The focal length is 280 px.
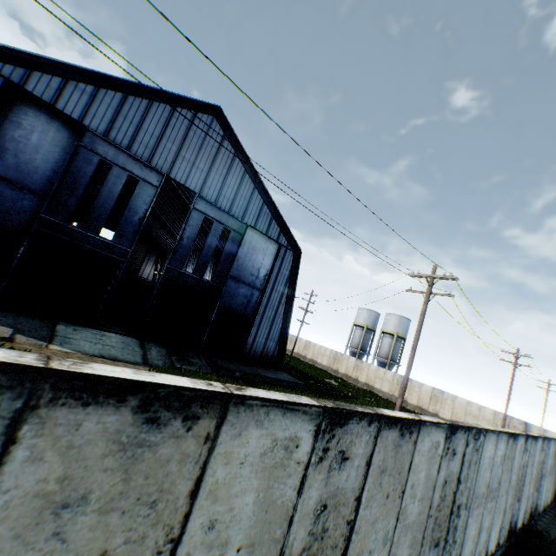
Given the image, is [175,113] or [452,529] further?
[175,113]

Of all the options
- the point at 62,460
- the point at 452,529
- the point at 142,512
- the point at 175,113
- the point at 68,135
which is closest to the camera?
the point at 62,460

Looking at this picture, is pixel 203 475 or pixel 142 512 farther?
pixel 203 475

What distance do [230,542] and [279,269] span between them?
22687mm

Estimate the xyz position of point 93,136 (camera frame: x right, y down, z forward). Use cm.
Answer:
(-1045, -799, 1573)

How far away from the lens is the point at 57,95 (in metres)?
14.8

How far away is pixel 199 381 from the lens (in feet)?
7.27

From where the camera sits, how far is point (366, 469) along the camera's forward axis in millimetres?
3537

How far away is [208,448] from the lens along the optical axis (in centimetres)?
214

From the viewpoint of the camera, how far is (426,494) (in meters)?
4.76

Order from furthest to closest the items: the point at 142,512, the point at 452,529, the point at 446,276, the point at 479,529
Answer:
the point at 446,276 > the point at 479,529 > the point at 452,529 > the point at 142,512

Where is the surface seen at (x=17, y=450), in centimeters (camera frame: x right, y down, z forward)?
(-137, 91, 146)

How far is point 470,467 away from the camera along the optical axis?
6.12 meters

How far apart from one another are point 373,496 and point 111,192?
18742 mm

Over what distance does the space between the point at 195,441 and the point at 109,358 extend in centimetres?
1496

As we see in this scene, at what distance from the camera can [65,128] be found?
1546cm

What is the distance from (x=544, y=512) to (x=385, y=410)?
19.0m

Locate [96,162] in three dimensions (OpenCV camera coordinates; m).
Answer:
(-10.38, -6.60, 15.93)

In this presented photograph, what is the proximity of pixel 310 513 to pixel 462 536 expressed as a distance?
5.92 meters

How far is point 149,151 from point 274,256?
39.3 ft

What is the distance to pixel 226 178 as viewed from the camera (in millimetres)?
21016

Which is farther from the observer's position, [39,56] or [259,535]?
[39,56]

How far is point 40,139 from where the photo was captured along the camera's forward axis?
14.9 m
